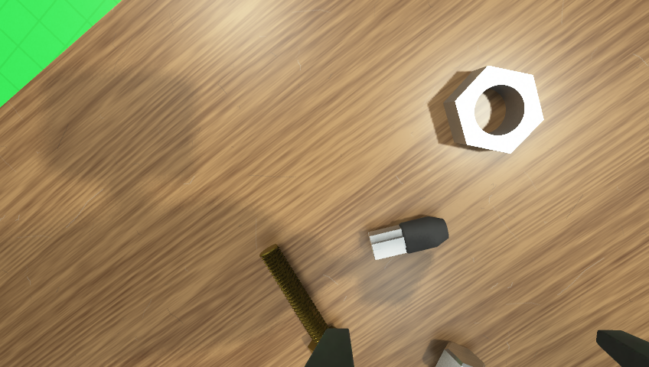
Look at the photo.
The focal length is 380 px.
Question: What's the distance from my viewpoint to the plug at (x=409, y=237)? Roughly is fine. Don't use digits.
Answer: Seventeen centimetres

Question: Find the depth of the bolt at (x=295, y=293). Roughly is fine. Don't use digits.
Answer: Seventeen centimetres

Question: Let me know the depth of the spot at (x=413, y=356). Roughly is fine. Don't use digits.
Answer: Nineteen centimetres

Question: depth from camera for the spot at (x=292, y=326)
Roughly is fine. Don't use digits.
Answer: Nineteen centimetres

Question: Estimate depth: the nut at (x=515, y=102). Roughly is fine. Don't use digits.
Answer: Sixteen centimetres

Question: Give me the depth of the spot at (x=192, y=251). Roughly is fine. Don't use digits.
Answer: Eighteen centimetres

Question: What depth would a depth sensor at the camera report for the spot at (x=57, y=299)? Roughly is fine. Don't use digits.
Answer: Nineteen centimetres

